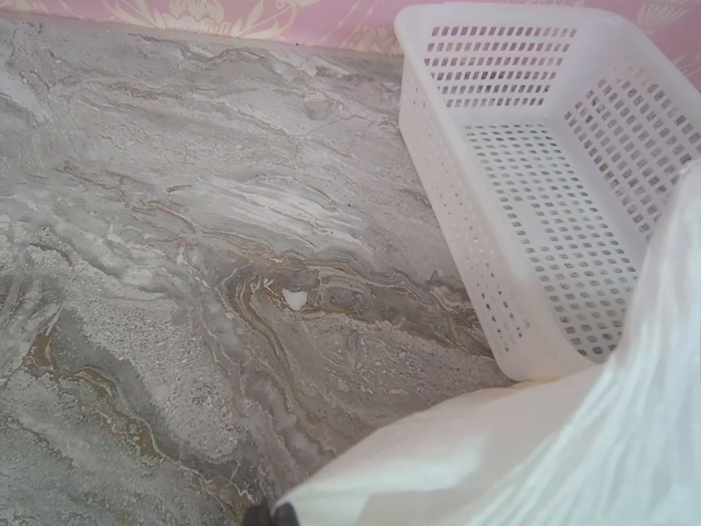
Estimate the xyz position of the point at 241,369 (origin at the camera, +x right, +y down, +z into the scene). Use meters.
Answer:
(-0.084, 0.075, 0.334)

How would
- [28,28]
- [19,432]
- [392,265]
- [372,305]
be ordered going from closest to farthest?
[19,432]
[372,305]
[392,265]
[28,28]

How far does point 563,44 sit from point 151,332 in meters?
0.493

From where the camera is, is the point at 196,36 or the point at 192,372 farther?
the point at 196,36

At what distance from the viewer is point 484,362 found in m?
0.397

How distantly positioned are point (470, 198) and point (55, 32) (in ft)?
1.540

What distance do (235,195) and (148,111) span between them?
0.132 metres

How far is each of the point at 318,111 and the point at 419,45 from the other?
4.57 inches

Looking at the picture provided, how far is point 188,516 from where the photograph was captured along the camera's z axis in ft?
0.905

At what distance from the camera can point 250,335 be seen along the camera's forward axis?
349mm

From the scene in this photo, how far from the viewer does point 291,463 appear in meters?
0.311

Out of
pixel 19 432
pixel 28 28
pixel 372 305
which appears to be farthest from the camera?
pixel 28 28

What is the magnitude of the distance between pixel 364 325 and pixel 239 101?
0.265m

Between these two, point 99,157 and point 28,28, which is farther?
point 28,28

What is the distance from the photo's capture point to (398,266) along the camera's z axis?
421 millimetres

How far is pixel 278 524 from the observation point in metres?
0.085

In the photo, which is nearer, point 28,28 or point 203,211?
point 203,211

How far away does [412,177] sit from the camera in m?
0.483

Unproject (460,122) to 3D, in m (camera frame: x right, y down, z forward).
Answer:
(0.114, -0.145, 0.533)

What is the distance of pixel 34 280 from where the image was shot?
32.0 cm

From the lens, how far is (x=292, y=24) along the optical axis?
0.557 metres

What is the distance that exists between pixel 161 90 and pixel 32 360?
28.9 cm

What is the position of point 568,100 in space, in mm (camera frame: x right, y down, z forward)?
(234, -169, 558)
